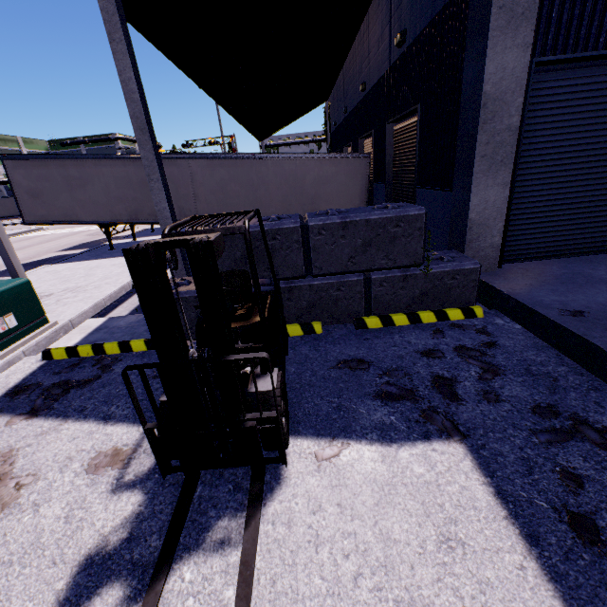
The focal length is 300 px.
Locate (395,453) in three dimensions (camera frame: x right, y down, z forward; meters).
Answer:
(0.88, 1.45, 2.93)

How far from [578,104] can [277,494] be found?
771 cm

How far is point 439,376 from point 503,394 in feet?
2.28

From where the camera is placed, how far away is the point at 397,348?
4.59 metres

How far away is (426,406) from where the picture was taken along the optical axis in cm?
346

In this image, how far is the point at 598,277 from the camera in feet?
17.5

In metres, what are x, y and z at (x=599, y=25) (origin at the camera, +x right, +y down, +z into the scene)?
(4.65, -4.36, 4.76)

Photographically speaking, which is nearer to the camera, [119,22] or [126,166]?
[119,22]

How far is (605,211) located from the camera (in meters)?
6.07

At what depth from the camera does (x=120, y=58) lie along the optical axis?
4.77 m

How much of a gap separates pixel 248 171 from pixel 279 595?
44.0 ft

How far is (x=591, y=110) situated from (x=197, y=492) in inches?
329

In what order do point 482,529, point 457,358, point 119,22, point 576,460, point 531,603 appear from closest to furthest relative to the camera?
point 531,603 → point 482,529 → point 576,460 → point 457,358 → point 119,22

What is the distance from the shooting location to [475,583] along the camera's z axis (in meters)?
1.98

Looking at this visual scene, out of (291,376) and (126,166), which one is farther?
(126,166)

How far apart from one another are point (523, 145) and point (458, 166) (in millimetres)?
1112

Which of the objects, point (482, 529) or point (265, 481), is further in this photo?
point (265, 481)

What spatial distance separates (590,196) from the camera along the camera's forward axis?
5953 millimetres

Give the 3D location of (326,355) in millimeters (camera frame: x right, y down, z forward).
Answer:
(353, 786, 4613)

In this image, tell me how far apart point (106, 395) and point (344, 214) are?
4.41 metres

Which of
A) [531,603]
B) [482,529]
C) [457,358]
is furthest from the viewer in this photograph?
[457,358]

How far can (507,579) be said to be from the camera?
6.51ft

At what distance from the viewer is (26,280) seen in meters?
5.90
